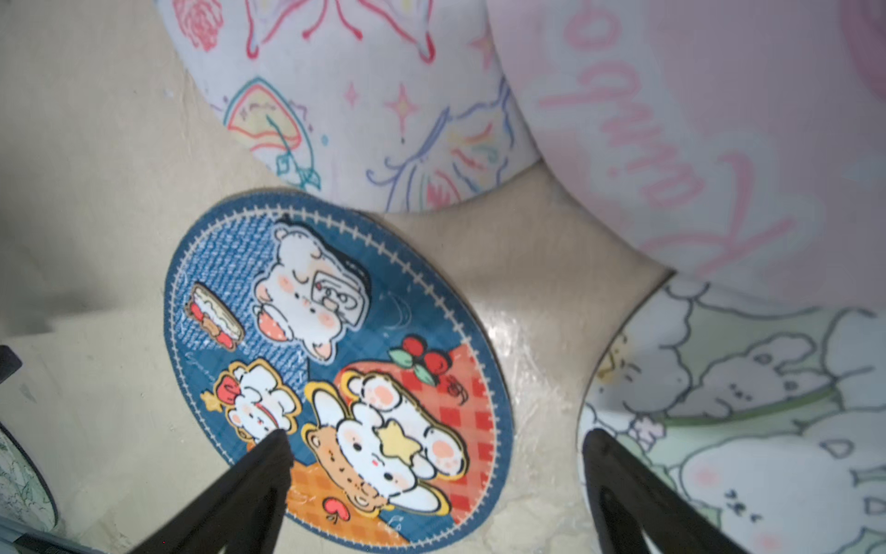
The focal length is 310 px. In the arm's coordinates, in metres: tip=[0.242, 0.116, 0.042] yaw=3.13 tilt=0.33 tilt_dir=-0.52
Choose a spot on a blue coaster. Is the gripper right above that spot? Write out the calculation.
Blue coaster: pixel (324, 341)
Going straight down, the gripper lands at: (461, 388)
Error right in the image ≈ -0.062 m
Error up in the image ≈ 0.010 m
Image right, in the arm's axes = (cos(yaw), sin(yaw)) = (cos(3.13), sin(3.13)) = (-1.000, 0.012)
Image up, in the arm's axes = (-sin(yaw), cos(yaw)) = (-0.012, -1.000)
Move = error right · image right + error up · image up = -0.062 · (-1.000, 0.012) + 0.010 · (-0.012, -1.000) = (0.062, -0.011) m
Target = tip + move = (0.242, 0.116) + (0.062, -0.011) = (0.304, 0.105) m
Distance to move = √(0.062² + (-0.011)²) = 0.063 m
Lined up (within 0.02 m)? 0.063 ≥ 0.02, so no
